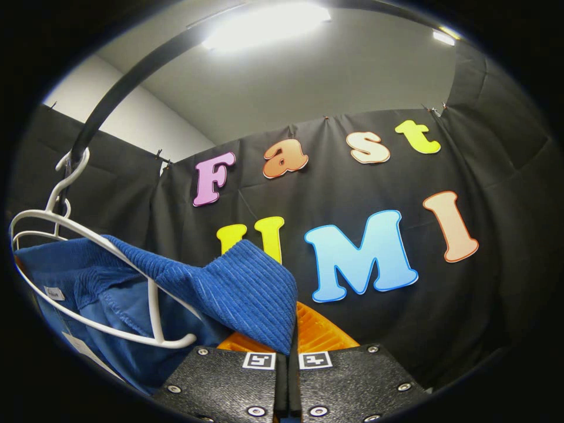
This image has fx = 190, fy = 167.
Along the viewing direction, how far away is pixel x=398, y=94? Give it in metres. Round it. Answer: 1.85
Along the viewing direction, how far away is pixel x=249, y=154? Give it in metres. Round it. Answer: 1.04
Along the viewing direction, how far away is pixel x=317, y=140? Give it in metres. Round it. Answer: 0.93
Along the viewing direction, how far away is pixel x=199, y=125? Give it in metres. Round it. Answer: 2.41
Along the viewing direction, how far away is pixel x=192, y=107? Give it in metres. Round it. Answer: 2.03
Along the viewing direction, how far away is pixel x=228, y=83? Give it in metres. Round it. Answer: 1.77
